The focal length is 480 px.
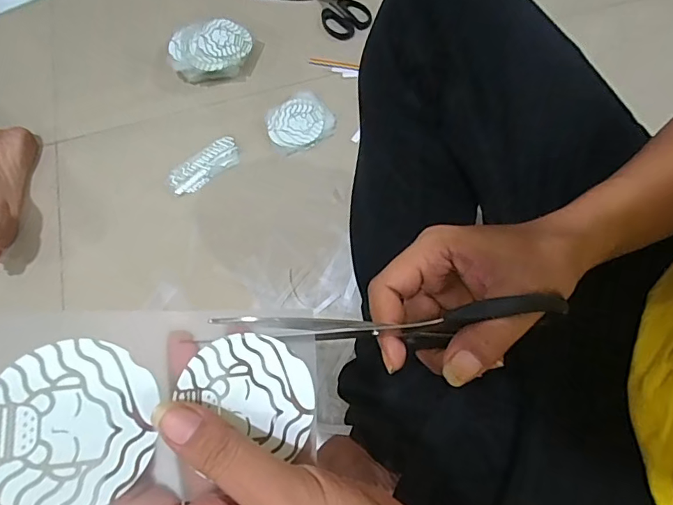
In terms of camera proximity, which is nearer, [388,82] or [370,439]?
[388,82]

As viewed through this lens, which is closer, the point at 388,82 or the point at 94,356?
the point at 94,356

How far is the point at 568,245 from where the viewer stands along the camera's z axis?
0.282 metres

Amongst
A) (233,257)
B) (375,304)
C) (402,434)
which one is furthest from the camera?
(233,257)

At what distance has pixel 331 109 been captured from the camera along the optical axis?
0.702 metres

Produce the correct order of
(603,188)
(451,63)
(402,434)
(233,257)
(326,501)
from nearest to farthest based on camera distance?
(326,501) → (603,188) → (451,63) → (402,434) → (233,257)

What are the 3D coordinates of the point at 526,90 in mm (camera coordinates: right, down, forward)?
(155, -133, 397)

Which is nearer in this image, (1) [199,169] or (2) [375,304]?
(2) [375,304]

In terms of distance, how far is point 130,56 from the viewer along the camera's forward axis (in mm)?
758

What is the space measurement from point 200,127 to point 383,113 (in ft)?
1.207

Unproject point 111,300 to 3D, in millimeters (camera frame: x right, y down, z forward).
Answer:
(-288, 61, 604)

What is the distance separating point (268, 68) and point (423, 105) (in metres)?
0.410

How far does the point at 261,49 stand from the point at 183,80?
5.11 inches

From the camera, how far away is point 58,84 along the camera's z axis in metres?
0.738

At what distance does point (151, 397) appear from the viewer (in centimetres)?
20.9

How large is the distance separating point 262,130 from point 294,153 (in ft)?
0.218

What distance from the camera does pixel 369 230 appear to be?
1.513 feet

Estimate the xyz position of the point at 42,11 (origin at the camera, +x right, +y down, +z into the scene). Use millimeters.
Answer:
(-490, -402, 787)

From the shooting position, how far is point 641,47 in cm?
73.4

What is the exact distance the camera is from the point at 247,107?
0.713 meters

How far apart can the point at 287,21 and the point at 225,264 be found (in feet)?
1.368

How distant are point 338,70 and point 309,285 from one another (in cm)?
34.4

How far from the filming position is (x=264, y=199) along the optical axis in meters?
0.657
